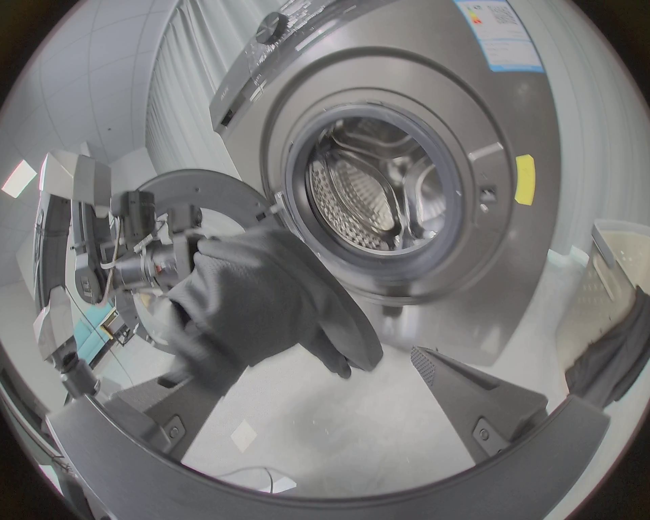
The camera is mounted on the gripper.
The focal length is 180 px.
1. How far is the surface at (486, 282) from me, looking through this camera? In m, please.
roughly 0.211 m
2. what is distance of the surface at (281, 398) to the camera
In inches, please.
roughly 19.2 in
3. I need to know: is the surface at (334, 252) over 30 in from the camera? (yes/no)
no
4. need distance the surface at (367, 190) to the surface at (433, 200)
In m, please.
roughly 0.212 m
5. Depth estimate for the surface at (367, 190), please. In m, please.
roughly 0.552 m
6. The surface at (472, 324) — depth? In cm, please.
roughly 26.8 cm
